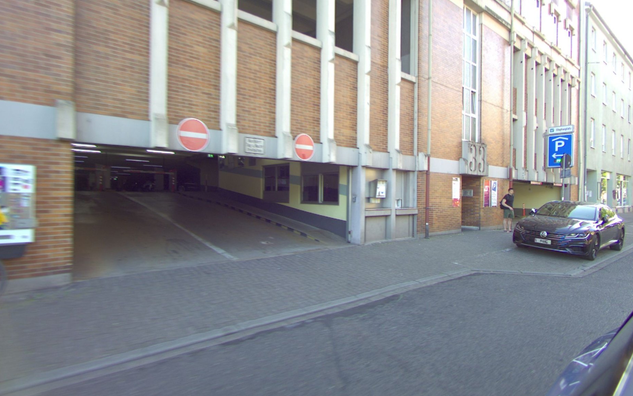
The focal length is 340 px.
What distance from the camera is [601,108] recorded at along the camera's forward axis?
79.4ft

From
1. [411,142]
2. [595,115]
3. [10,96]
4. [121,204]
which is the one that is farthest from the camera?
[595,115]

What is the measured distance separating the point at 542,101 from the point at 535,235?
11887mm

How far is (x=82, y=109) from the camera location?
5.30m

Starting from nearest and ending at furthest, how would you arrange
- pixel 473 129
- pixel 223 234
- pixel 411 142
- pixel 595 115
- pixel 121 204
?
pixel 223 234 → pixel 411 142 → pixel 121 204 → pixel 473 129 → pixel 595 115

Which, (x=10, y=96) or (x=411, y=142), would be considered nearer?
(x=10, y=96)

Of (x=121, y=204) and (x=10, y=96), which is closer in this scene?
(x=10, y=96)

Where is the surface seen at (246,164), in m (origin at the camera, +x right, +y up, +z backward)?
(-3.00, 1.39, -14.60)

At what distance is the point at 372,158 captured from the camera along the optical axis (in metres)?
9.06

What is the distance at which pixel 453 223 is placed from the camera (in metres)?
12.1

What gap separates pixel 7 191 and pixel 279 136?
462cm

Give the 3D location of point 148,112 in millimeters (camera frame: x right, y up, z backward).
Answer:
(-2942, 1437, -5889)

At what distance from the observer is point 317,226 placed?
10782mm

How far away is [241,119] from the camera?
702cm

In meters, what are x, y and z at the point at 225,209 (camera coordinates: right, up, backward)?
(-3.53, -0.42, -13.17)

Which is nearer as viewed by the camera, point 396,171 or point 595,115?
point 396,171

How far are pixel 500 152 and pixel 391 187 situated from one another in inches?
284

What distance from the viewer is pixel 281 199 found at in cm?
1261

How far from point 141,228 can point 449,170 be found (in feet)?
32.5

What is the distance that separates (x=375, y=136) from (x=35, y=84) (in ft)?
24.6

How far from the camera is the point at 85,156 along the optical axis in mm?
22327

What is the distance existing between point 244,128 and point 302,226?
433 centimetres

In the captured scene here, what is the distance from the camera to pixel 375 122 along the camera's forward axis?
9.67 metres
